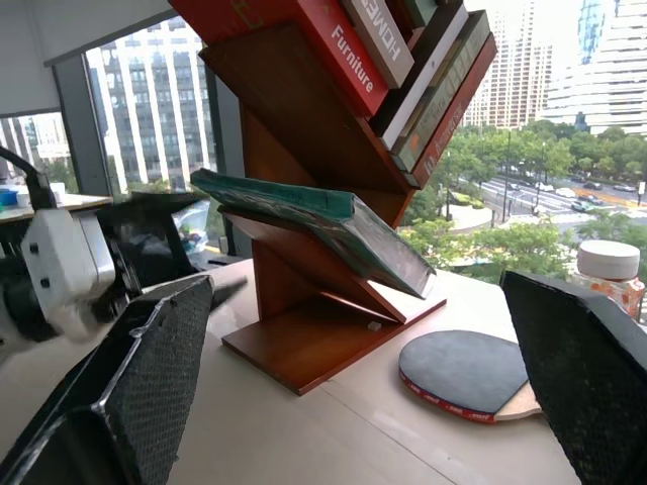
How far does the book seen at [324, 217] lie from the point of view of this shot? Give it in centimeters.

29.1 cm

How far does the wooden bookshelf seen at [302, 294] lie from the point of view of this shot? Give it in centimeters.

56.9 cm

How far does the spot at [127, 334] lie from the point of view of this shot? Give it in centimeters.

6.7 cm

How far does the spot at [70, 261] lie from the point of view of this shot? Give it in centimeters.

19.6 cm

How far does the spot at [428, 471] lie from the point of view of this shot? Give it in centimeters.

30.1 cm

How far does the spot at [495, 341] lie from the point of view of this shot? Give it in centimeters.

43.1 cm

